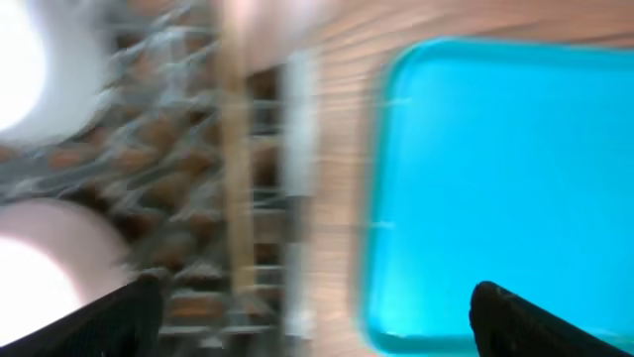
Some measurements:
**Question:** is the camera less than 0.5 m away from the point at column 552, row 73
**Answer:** yes

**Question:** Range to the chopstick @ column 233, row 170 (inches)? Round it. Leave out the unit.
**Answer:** 11

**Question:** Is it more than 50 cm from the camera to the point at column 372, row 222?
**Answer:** no

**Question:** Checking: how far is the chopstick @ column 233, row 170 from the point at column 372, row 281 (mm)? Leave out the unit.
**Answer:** 171

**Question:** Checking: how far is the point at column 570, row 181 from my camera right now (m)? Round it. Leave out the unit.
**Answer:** 0.31

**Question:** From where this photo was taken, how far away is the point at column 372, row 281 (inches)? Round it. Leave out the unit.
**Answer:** 12

